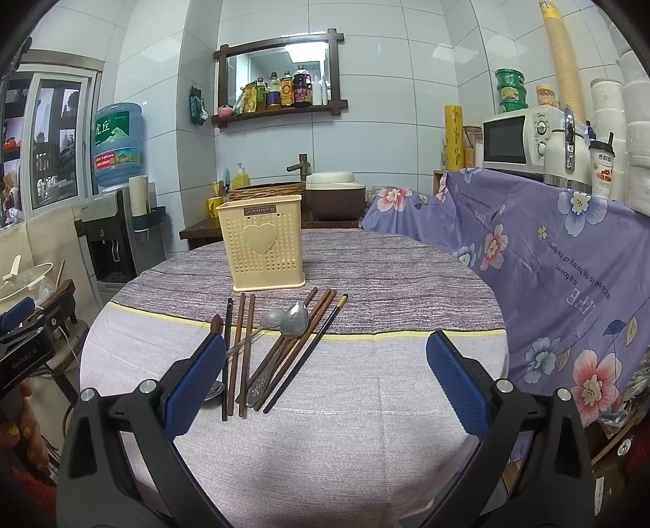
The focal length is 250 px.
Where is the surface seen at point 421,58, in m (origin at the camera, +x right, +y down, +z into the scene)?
(0.582, -1.229, 1.045)

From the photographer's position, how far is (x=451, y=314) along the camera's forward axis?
32.2 centimetres

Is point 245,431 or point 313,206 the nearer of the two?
point 245,431

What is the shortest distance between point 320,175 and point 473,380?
915mm

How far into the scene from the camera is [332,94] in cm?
115.0

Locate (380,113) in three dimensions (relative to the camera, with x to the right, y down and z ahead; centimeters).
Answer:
(31.1, -83.8, 120.9)

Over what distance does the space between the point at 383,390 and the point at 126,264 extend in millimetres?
1129

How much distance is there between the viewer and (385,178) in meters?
1.345

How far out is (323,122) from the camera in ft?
4.068

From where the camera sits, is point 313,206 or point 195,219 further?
point 195,219

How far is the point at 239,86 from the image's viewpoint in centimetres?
117.2

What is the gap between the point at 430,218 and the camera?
36.14 inches

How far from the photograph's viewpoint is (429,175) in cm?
132.5

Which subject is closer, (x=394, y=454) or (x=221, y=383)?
(x=394, y=454)

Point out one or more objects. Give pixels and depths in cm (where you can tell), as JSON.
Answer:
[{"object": "floral-covered counter", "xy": [548, 264]}, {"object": "table", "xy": [365, 406], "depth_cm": 20.2}, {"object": "microwave", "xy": [516, 140], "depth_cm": 64.6}]

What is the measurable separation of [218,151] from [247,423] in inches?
59.09

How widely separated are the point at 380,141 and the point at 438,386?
134.6cm

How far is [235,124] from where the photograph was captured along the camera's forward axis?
1246mm
